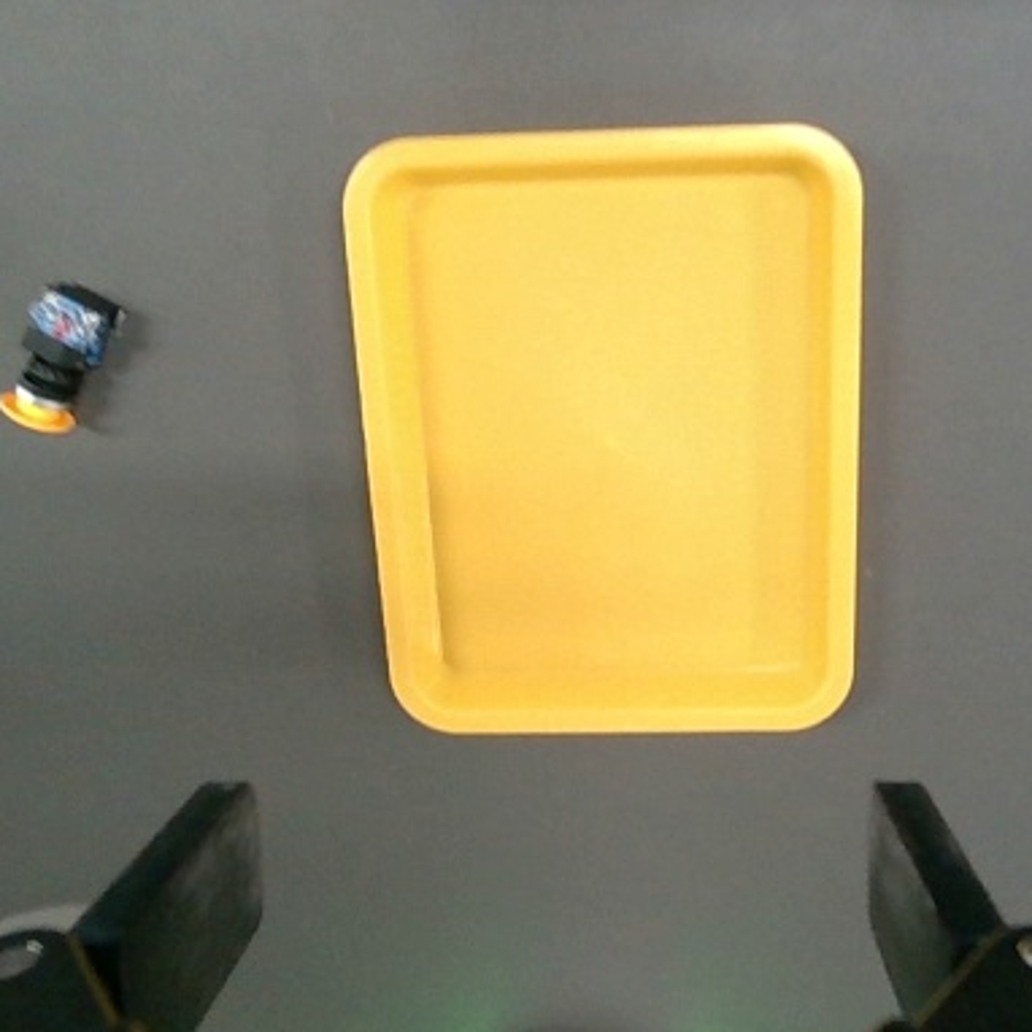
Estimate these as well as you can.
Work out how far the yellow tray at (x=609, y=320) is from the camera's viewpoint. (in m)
It's roughly 0.57 meters from the lens.
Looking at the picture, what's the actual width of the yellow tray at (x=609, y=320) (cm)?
26 centimeters
